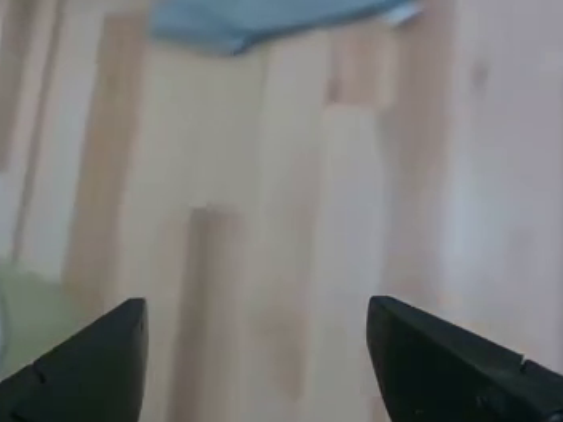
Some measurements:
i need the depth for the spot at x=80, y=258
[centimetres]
About 36.1 cm.
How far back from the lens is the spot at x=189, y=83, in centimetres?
About 38.3 cm.
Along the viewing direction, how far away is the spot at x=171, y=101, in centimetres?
About 38.1 cm.
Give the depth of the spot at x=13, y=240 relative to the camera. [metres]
About 0.367 m.
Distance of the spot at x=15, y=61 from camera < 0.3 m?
No.
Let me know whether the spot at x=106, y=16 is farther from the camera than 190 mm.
Yes.
